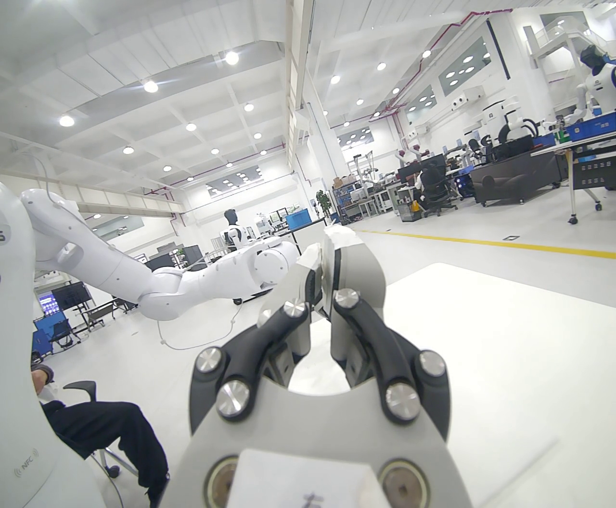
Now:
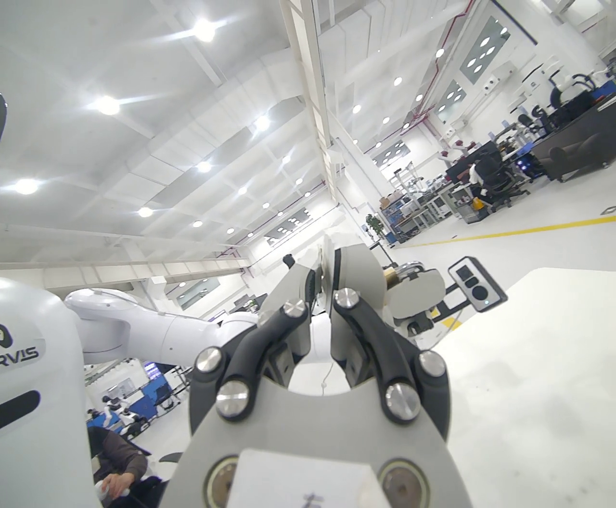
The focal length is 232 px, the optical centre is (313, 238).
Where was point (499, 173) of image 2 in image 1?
[439, 185]
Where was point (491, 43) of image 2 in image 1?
[472, 63]
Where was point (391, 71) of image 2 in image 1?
[378, 53]
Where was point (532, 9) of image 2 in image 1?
[517, 45]
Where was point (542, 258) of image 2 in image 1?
[448, 262]
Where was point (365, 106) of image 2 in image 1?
[343, 80]
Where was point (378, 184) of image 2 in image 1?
[337, 163]
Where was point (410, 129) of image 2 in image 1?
[379, 119]
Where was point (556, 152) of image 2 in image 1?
[488, 180]
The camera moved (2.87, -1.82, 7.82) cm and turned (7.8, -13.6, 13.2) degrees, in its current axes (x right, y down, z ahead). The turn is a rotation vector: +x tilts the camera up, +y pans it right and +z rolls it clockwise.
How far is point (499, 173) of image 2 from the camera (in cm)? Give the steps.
In image 1: (439, 185)
Lens distortion: small
With the camera's turn undone = (439, 185) rotated by (-7.8, 13.6, -13.2) degrees = (501, 173)
Shift in x = 501 − 499 = 2 px, too small to triangulate
Estimated depth ≈ 341.8 cm
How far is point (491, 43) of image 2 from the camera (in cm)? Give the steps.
In image 1: (472, 63)
Lens distortion: too large to triangulate
Estimated depth ≈ 430.1 cm
